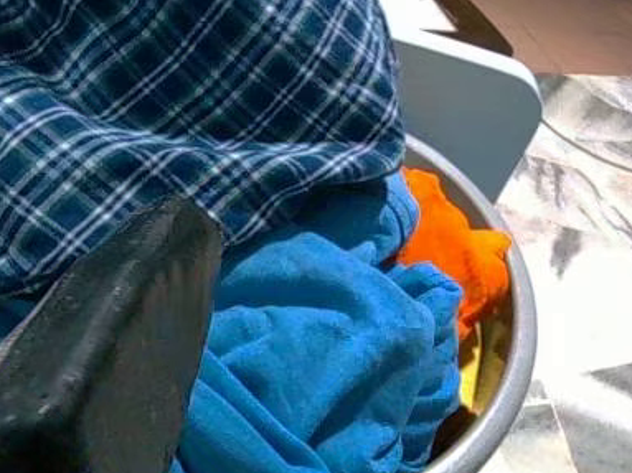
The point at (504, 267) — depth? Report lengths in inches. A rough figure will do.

In camera coordinates, the point at (504, 267) has a depth of 16 inches.

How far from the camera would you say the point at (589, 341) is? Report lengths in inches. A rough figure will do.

From the viewpoint of this photo, the point at (589, 341) is 45 inches away.

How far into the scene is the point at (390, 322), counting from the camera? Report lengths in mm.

The camera is separated from the point at (390, 322) by 264 millimeters.

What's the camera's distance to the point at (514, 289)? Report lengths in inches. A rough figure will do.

The distance from the camera to the point at (514, 289) is 15 inches.

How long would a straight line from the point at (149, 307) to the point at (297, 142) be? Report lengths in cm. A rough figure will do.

The straight-line distance between the point at (149, 307) and the point at (297, 142) is 22 centimeters.

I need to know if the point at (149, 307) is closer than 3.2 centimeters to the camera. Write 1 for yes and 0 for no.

0

